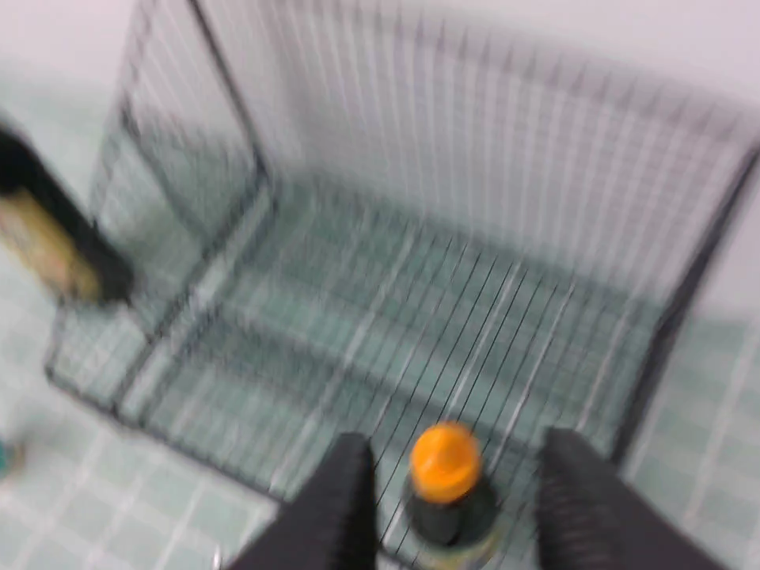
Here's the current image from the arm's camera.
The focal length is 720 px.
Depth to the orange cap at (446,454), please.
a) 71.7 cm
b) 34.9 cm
b) 34.9 cm
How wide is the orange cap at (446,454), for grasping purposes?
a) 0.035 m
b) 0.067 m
a) 0.035 m
